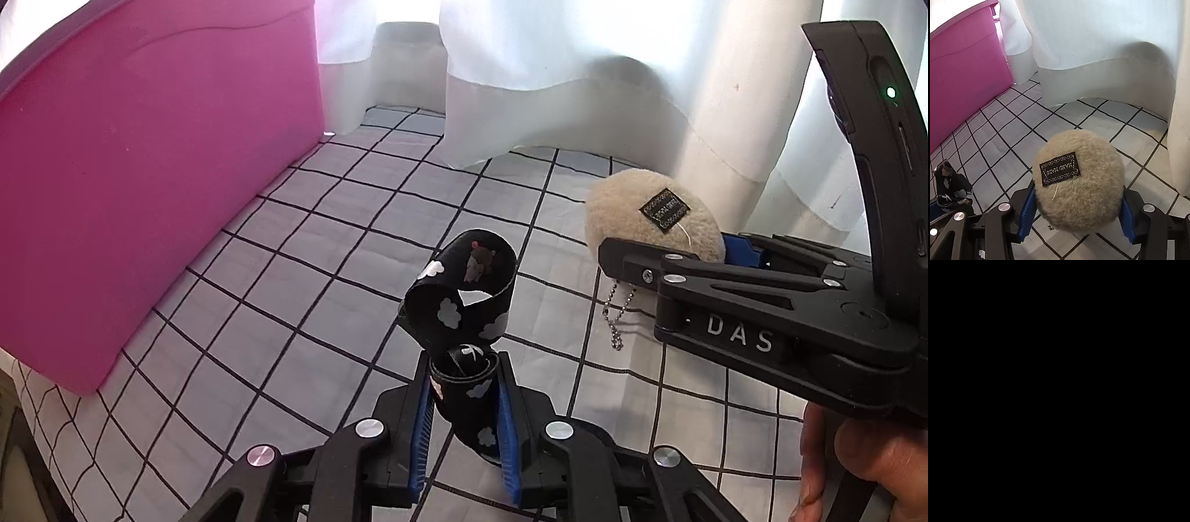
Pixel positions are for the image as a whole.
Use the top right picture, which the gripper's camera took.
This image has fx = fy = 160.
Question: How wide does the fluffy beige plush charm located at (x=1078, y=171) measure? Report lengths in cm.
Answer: Just about 5.6 cm.

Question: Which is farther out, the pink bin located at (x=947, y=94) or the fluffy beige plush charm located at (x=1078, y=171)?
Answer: The pink bin is more distant.

